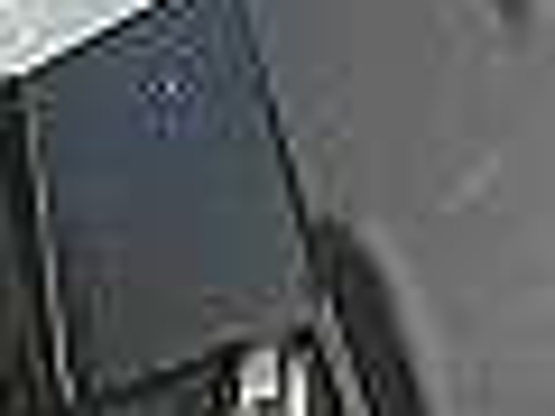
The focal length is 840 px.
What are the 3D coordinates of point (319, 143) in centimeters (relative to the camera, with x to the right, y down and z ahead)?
(2.1, -3.3, 43.9)

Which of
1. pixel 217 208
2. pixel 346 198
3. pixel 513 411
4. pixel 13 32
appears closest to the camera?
pixel 513 411

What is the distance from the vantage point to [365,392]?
0.399 metres

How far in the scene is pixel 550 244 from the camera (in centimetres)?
39.3

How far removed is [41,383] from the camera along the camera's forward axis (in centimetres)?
51.4

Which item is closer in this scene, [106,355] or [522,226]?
[522,226]

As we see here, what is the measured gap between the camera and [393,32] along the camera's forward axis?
1.438 ft

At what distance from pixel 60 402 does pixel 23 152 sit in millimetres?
161

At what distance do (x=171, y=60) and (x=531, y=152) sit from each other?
226 millimetres

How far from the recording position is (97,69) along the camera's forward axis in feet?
1.751

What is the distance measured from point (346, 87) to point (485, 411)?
6.95 inches

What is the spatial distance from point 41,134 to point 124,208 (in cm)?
7.9

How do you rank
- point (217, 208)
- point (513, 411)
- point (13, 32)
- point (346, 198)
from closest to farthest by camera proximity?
point (513, 411)
point (346, 198)
point (217, 208)
point (13, 32)

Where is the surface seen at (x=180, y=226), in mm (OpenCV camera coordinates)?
(-58, 11, 500)

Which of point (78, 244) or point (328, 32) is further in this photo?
point (78, 244)

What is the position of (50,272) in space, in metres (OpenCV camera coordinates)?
(-0.143, 0.041, 0.519)

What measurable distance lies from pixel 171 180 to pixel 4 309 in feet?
0.434

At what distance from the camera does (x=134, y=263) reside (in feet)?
1.670

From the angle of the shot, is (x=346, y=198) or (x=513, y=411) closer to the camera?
(x=513, y=411)

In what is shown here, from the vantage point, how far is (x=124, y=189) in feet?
1.694

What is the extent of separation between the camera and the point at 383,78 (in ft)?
1.427

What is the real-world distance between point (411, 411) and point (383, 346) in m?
0.033

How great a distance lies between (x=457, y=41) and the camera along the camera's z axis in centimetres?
42.5
